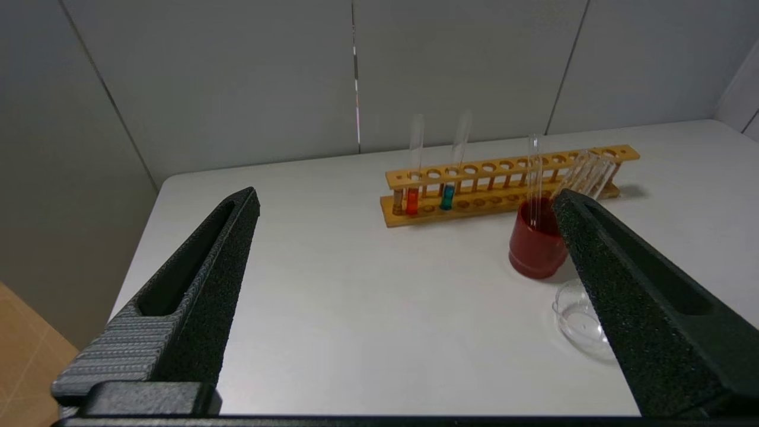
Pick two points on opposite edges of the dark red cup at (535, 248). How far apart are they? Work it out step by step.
Physical span ~ 10.6 cm
Opposite edges: (521, 204), (545, 278)
Span in pixels = sqrt((545 - 521)**2 + (278 - 204)**2) = 78 px
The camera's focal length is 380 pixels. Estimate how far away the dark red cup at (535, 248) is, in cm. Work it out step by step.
Depth = focal length * physical span / span in pixels = 380 * 10.6 / 78 = 51.6 cm
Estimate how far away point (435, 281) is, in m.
0.528
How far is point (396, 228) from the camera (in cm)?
60.2
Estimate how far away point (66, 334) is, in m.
1.063
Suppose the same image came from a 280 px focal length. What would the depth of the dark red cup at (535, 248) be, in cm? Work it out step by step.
Depth = focal length * physical span / span in pixels = 280 * 10.6 / 78 = 38.1 cm
